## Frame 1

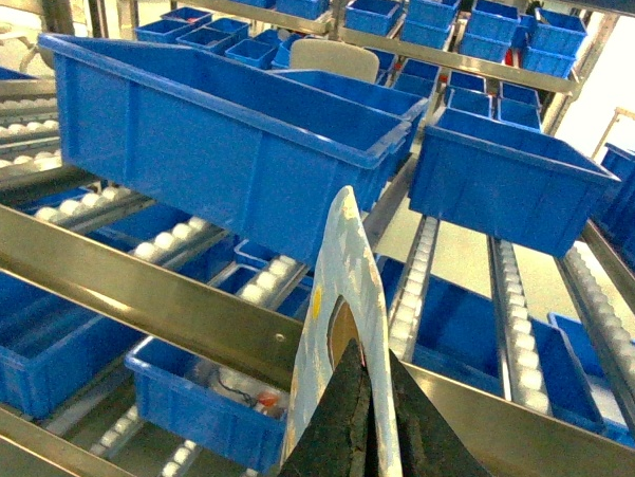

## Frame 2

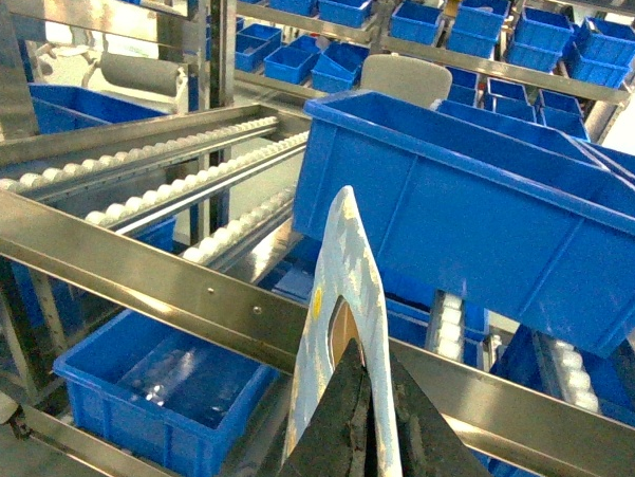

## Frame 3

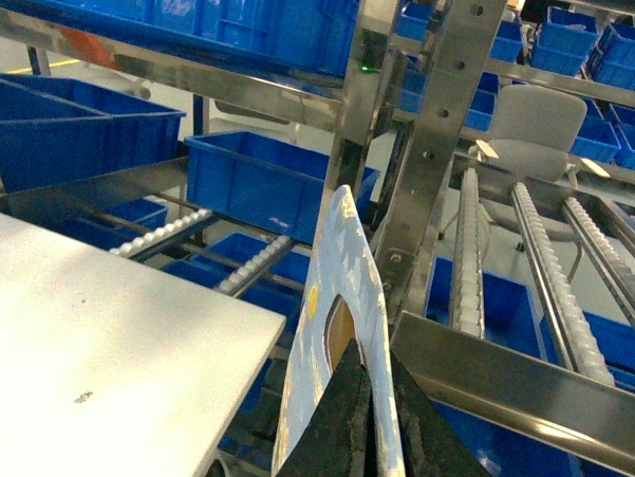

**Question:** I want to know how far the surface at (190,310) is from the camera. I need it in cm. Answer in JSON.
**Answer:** {"result_cm": 64}

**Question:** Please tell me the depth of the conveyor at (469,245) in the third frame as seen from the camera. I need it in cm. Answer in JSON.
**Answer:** {"result_cm": 73}

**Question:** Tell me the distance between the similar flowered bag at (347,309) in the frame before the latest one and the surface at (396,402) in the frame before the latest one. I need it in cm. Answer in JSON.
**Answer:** {"result_cm": 4}

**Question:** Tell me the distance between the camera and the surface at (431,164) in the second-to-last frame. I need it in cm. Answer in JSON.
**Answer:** {"result_cm": 49}

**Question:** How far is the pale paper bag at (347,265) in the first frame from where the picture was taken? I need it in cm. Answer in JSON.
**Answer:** {"result_cm": 11}

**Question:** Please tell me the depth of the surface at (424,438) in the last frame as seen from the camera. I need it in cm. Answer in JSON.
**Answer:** {"result_cm": 7}

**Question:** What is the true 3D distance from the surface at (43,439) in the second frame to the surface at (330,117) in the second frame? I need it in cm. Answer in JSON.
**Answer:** {"result_cm": 94}

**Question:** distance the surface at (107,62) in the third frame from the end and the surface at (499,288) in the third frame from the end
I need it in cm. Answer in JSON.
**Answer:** {"result_cm": 69}

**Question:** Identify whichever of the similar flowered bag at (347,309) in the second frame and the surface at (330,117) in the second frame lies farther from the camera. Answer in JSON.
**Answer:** {"result": "surface at (330,117) in the second frame"}

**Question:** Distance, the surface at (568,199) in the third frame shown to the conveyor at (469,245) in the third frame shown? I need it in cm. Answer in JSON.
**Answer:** {"result_cm": 56}

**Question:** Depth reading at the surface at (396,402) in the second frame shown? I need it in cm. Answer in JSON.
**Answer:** {"result_cm": 7}

